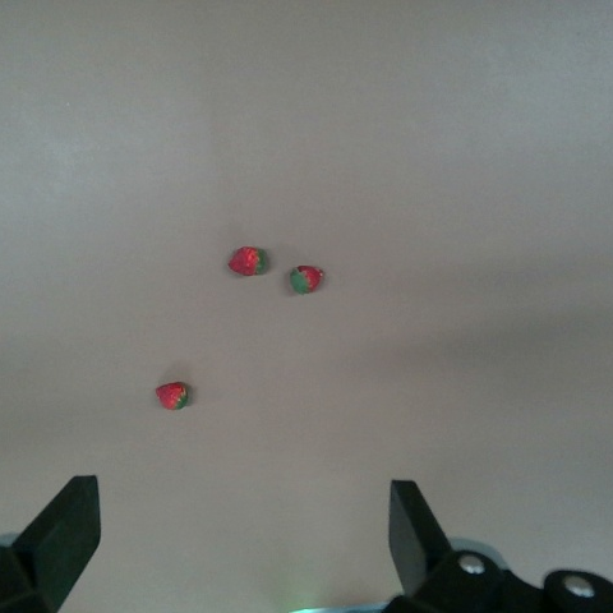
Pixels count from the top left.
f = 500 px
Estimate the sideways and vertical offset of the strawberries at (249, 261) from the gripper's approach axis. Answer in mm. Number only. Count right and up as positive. (-20, 67)
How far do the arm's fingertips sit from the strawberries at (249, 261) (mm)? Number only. 384
